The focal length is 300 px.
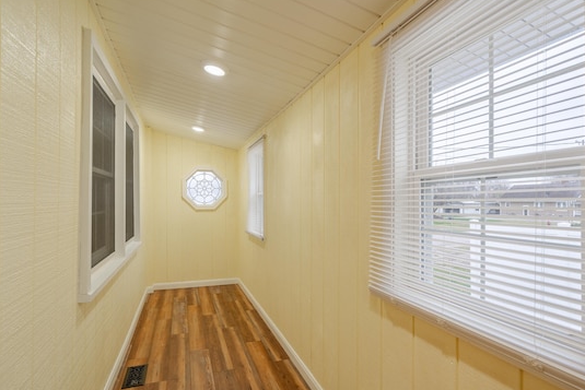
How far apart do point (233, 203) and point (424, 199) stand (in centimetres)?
415

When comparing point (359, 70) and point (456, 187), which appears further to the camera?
point (359, 70)

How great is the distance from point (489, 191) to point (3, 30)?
148 cm

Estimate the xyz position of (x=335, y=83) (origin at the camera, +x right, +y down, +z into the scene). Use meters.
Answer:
(0.27, -0.69, 1.89)

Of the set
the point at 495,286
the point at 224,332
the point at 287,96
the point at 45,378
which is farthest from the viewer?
the point at 224,332

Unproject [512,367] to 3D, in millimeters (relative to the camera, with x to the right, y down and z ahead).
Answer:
(631, 496, 815)

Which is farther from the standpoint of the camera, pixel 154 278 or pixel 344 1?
pixel 154 278

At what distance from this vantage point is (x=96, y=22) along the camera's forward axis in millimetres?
1817

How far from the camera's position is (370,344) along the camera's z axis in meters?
1.49

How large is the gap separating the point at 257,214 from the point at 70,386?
2659mm

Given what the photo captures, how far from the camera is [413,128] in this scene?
1.24 metres

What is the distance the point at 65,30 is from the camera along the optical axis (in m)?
1.38

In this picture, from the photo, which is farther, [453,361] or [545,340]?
[453,361]

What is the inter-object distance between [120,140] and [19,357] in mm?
1921

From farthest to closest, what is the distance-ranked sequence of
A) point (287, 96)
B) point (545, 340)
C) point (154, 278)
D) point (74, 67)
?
point (154, 278)
point (287, 96)
point (74, 67)
point (545, 340)

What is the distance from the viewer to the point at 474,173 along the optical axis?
97cm

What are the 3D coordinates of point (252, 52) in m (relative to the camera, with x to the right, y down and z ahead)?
(-0.24, -0.85, 1.88)

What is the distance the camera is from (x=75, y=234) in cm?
153

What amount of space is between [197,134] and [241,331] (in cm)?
276

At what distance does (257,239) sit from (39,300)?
2734 millimetres

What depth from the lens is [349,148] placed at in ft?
5.63

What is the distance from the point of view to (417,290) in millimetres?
1176

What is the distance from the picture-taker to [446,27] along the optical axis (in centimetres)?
106
